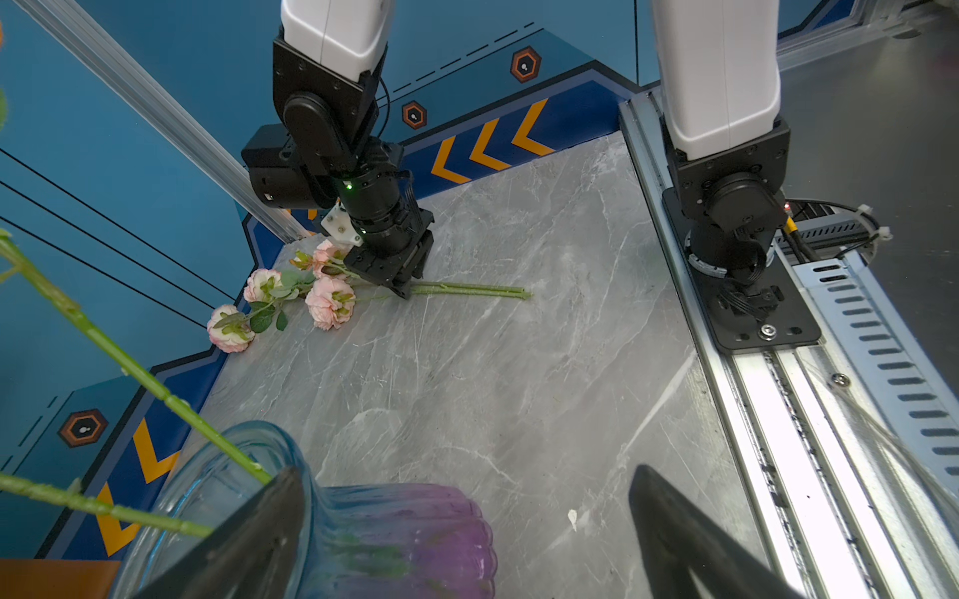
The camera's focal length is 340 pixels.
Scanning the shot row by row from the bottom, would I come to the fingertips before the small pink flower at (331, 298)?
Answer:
Yes.
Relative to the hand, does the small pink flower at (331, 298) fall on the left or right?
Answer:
Left, as far as I can tell.
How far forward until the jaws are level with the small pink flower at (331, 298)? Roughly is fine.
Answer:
381 mm along the approach axis.
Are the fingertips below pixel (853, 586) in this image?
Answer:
No.
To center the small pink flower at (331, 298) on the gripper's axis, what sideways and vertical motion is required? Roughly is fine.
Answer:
Move 194 mm left and 140 mm down.
